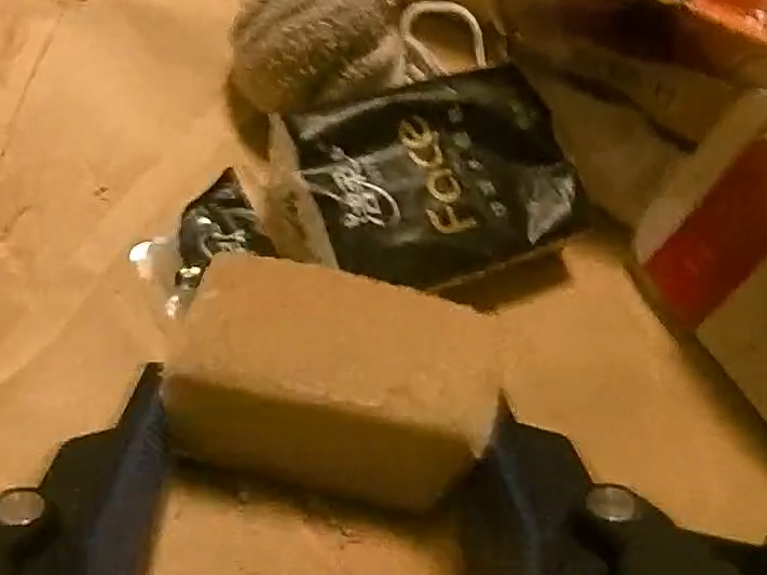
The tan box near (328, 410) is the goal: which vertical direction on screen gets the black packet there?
down

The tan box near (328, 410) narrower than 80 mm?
yep

